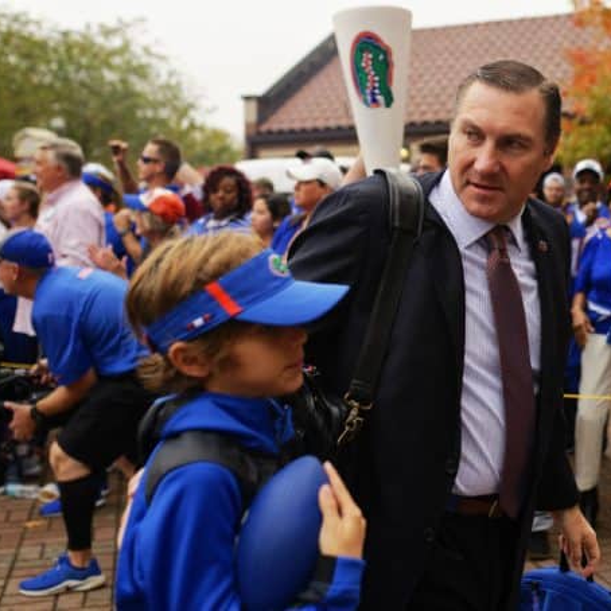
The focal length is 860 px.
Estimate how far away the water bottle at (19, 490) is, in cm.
647.9
